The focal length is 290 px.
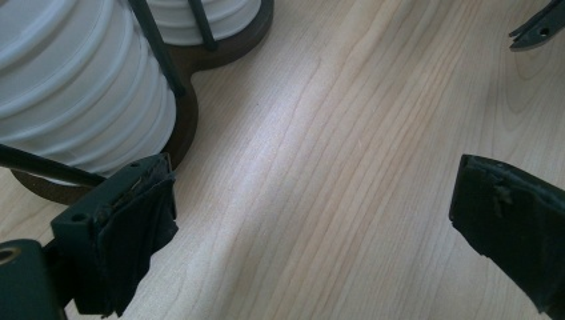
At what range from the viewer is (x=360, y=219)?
162mm

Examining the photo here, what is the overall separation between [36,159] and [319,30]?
18.1cm

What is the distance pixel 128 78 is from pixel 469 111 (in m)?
0.198

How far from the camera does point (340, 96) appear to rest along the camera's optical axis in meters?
0.189

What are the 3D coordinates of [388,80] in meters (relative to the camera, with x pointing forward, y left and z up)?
(0.194, -0.071, 0.054)

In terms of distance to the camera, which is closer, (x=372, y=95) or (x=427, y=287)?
(x=427, y=287)

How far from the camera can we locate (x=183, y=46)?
0.182 metres

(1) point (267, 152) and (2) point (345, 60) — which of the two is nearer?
(1) point (267, 152)

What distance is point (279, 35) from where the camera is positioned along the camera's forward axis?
20.5 cm

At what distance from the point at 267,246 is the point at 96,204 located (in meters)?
0.105

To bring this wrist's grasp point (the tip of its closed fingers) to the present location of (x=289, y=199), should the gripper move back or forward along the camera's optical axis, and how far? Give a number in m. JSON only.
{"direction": "forward", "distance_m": 0.053}

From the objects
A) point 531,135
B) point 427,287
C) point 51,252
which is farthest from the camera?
point 531,135

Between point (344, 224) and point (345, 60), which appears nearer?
point (344, 224)

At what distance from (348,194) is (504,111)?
0.400 feet

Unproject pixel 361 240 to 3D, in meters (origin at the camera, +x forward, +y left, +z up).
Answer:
(0.158, -0.043, -0.044)

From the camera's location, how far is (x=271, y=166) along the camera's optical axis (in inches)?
6.74

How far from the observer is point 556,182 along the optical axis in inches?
6.80

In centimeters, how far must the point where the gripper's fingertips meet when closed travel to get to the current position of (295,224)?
5.9

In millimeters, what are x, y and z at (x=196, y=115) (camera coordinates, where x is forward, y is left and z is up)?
(177, 53, 27)

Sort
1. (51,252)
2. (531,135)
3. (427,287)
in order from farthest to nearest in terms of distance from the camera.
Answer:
(531,135) → (427,287) → (51,252)

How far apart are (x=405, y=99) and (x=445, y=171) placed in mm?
53

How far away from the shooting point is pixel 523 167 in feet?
0.576

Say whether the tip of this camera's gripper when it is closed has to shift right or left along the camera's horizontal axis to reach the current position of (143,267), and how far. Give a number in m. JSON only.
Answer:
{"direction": "left", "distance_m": 0.045}

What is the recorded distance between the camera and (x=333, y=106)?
186 millimetres

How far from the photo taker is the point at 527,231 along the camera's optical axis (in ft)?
0.221

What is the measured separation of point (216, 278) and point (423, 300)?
4.23 inches

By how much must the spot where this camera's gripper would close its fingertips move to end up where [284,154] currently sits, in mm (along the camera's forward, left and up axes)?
(63, 9, 6)
